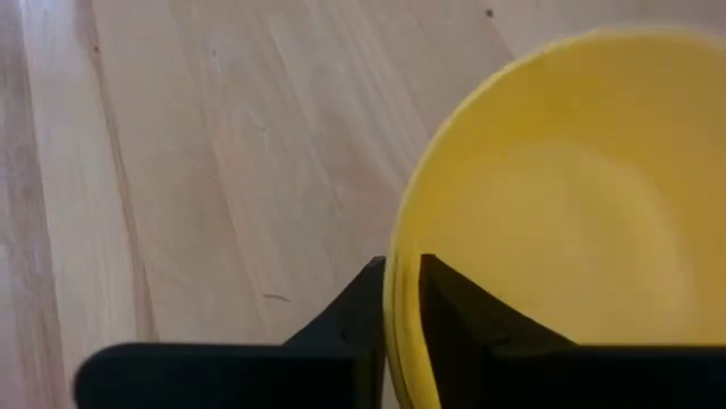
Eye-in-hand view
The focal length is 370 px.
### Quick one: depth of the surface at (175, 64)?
approx. 0.190 m

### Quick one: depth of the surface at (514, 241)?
approx. 0.122 m

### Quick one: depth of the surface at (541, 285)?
approx. 0.121 m

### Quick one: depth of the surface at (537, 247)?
approx. 0.122 m

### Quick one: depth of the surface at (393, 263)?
approx. 0.098 m

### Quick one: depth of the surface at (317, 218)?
approx. 0.154 m

